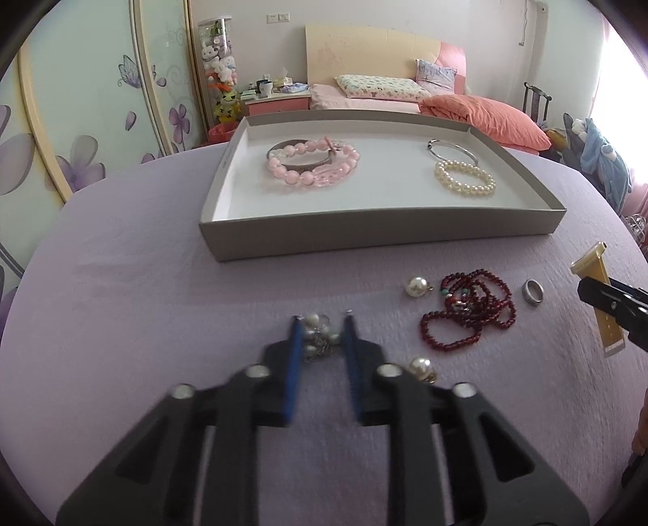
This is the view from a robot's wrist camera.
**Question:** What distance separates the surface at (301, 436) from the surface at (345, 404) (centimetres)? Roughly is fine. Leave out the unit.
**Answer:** 3

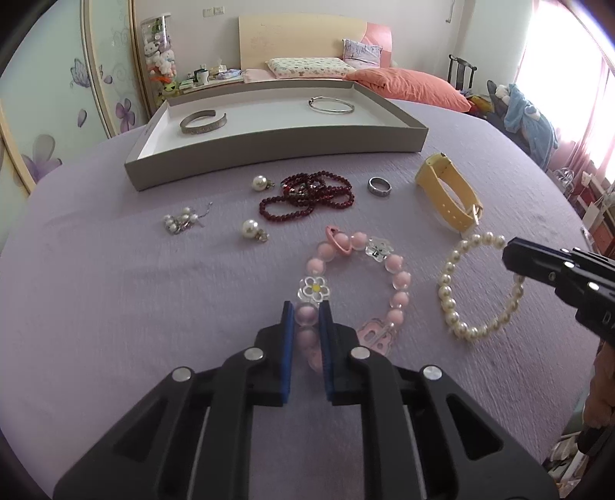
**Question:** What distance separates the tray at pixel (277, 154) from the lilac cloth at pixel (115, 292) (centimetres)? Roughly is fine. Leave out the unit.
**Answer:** 18

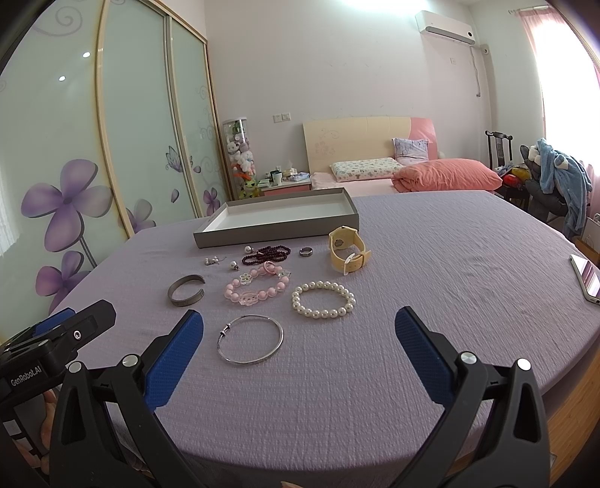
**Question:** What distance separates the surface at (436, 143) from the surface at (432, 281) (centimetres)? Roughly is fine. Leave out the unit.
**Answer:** 258

